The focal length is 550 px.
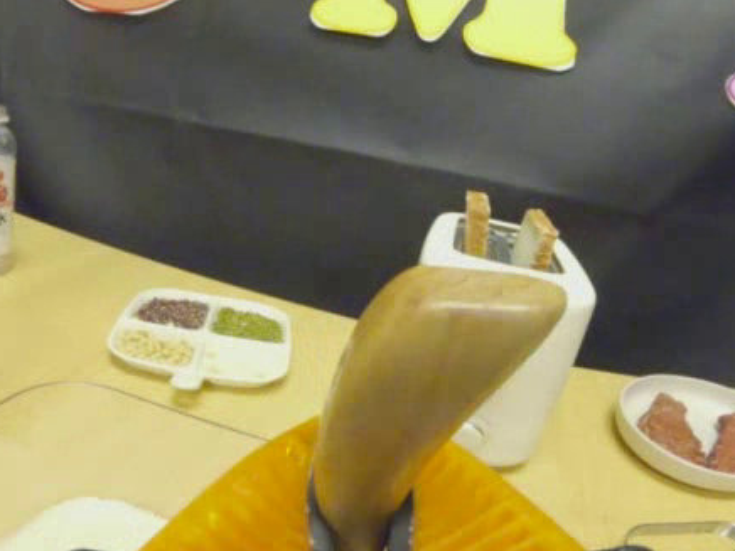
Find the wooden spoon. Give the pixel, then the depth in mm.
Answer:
(425, 379), 88 mm

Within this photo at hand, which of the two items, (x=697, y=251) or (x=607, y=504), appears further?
(x=697, y=251)

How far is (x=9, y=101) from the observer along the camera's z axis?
633 millimetres

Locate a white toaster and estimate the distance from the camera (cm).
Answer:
[543, 386], 34.5 cm

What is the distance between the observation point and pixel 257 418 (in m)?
0.382

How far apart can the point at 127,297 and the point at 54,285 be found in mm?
83

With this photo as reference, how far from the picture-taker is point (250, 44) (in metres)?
0.656

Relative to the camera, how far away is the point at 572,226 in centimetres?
65.4

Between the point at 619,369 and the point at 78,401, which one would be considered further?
the point at 619,369

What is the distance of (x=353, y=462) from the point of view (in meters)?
0.096

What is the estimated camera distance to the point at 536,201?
656mm

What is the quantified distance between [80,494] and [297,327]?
0.317 m

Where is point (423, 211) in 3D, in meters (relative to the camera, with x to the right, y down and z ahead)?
(0.072, -0.092, 0.685)

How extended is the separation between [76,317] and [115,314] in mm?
40

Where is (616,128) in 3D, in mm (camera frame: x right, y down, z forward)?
(318, -202, 614)

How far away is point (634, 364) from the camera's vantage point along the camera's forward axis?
0.682 metres

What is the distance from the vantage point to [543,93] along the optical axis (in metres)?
0.623

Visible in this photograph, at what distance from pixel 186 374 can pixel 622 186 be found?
0.560 metres

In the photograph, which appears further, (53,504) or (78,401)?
(78,401)
